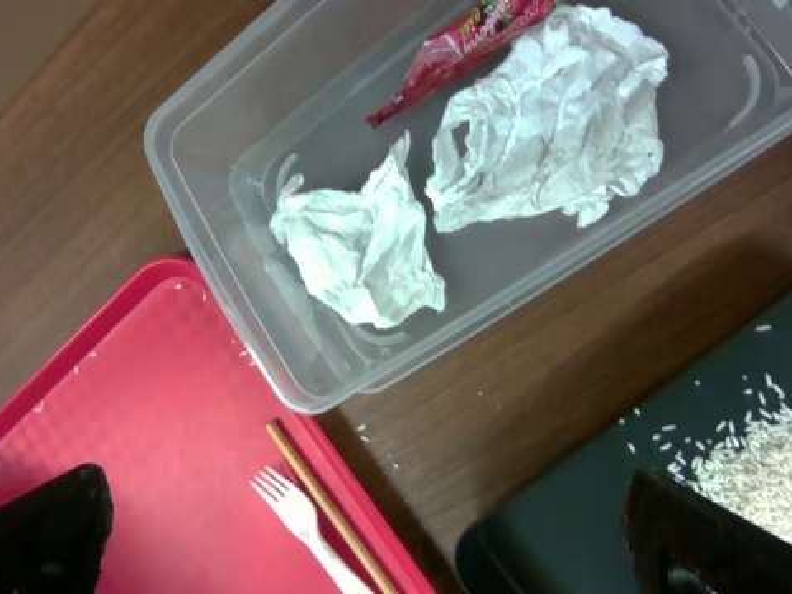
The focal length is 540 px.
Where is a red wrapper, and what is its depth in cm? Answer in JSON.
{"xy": [457, 48], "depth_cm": 31.6}
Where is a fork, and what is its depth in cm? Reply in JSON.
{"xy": [284, 497], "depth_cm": 36.5}
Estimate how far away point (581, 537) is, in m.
0.31
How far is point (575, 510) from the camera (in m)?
0.31
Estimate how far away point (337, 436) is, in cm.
35.9
